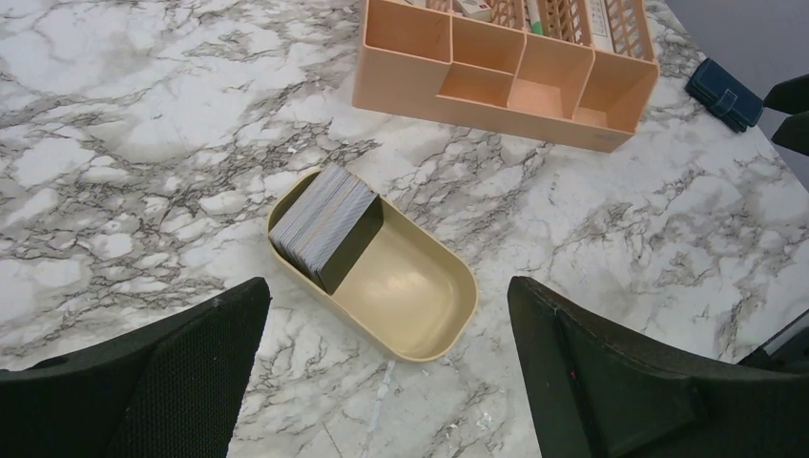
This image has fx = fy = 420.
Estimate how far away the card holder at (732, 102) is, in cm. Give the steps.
True span ≈ 10.8 cm
Edges: (695, 72), (756, 122)
Span in the image = √((756 − 695)² + (122 − 72)²) = 79 px
Depth = focal length × true span ÷ span in the image = 420 × 10.8 ÷ 79 = 57.4 cm
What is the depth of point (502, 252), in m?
0.43
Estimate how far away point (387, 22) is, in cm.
41.0
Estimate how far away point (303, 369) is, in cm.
34.5
